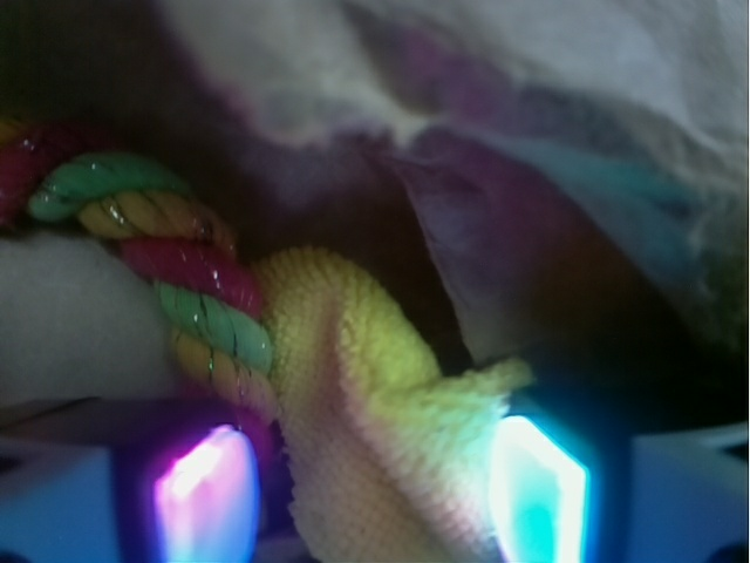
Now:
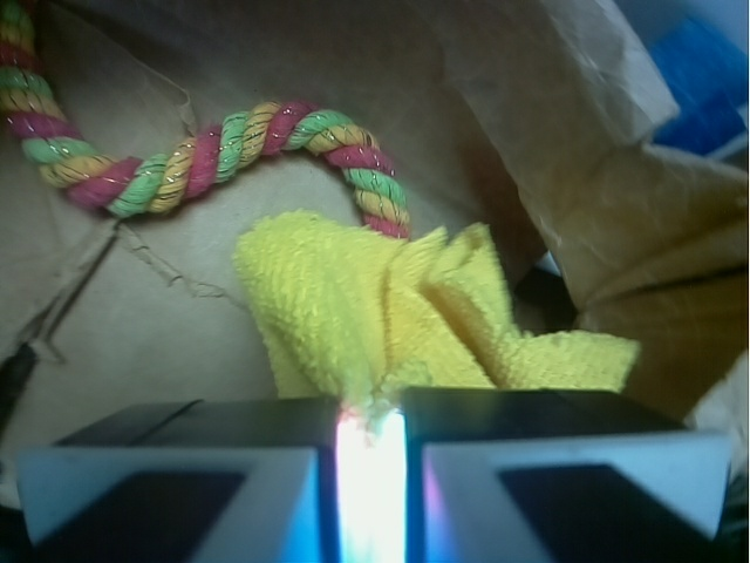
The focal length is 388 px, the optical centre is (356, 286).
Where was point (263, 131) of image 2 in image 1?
out of view
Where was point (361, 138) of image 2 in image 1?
[189, 228]
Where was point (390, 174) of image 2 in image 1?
[245, 308]
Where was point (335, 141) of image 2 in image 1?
[127, 225]
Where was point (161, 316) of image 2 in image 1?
out of view
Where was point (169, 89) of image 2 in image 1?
out of view
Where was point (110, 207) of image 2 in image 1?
out of view
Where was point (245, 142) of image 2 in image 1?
out of view
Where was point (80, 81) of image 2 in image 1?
out of view
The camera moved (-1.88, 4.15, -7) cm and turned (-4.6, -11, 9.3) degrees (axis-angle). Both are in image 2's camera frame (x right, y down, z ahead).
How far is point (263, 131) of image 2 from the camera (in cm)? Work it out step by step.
In image 1: out of view, so can't triangulate
Depth by eye ~ 13.1 cm
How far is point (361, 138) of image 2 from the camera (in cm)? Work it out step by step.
In image 1: (189, 228)
Lens distortion: small
Corrected for the turn = (189, 228) rotated by (4.6, 11, -9.3) degrees = (261, 221)
Parallax in x = 261 - 361 = -100 px
Pixels from centre = 261 - 356 = -95 px
Depth = (focal length * move right - pixels from centre * move ahead) / parallax = (388 * (-1.88) - (-95) * (-7)) / (-100) = (-729.44 - 665) / (-100) = -1394.44 / (-100) = 13.9 cm
